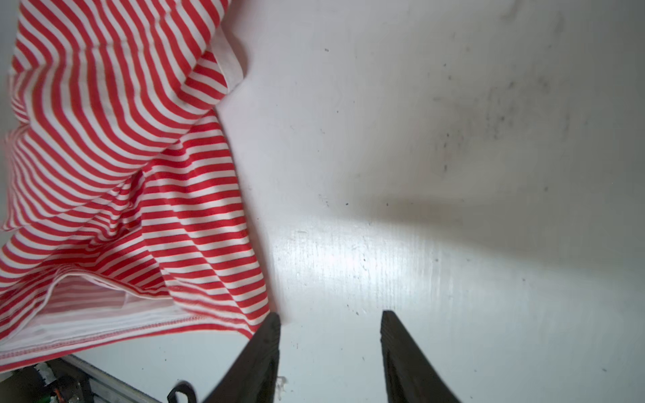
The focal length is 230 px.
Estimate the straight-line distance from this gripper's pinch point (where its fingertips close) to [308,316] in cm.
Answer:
8.2

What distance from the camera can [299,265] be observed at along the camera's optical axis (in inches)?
6.36

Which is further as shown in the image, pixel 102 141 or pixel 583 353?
pixel 102 141

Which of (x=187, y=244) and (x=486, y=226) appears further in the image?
(x=187, y=244)

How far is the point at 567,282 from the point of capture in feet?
0.359

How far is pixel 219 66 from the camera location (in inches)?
5.46

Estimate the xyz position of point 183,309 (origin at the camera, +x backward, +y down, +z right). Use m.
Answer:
(-0.195, 0.092, -0.127)

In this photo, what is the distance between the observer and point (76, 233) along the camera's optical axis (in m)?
0.192

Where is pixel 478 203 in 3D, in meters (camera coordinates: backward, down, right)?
(-0.116, 0.004, 0.077)

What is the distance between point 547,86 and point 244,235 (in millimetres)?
187

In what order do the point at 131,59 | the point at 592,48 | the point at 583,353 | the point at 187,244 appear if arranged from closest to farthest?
the point at 592,48, the point at 583,353, the point at 131,59, the point at 187,244

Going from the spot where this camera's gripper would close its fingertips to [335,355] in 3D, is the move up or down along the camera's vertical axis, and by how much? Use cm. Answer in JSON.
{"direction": "down", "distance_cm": 5.9}

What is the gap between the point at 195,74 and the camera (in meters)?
0.135

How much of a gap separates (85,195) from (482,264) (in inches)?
10.19

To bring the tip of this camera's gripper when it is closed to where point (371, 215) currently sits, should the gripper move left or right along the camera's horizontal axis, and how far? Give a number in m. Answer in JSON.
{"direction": "right", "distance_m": 0.026}

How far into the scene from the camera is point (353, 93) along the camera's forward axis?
0.126 metres

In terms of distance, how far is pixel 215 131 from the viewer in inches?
6.25

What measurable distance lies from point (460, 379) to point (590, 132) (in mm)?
140

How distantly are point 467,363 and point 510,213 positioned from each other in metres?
0.089

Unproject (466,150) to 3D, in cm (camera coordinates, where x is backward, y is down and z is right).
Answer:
(-11.3, -2.1, 6.9)

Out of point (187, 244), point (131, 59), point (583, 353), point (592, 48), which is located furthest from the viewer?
point (187, 244)

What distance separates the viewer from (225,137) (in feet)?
0.529

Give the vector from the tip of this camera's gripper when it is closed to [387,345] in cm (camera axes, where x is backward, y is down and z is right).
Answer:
(1.1, 0.1, 2.3)

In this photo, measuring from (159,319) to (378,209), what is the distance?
0.749 feet

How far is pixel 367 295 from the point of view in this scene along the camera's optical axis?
0.484ft

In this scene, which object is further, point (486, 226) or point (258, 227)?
point (258, 227)

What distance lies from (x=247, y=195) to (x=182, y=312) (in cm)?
12.4
